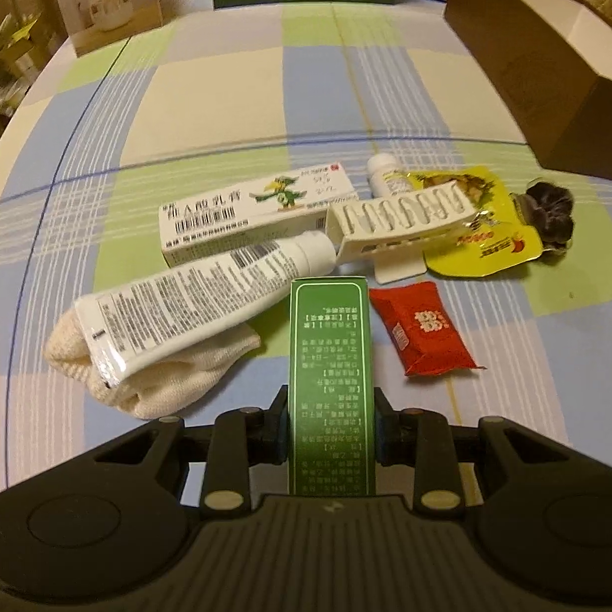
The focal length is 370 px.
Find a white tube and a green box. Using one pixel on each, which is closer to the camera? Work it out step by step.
White tube: pixel (134, 325), depth ≈ 14.8 cm
Green box: pixel (330, 397), depth ≈ 12.5 cm
Compare the depths: 12.5 < 14.8
Closer: green box
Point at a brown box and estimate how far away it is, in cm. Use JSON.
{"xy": [583, 123], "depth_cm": 23.3}
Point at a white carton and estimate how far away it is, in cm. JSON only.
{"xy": [286, 204], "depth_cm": 21.9}
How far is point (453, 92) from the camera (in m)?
0.329
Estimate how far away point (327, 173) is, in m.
0.233
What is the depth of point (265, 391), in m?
0.196
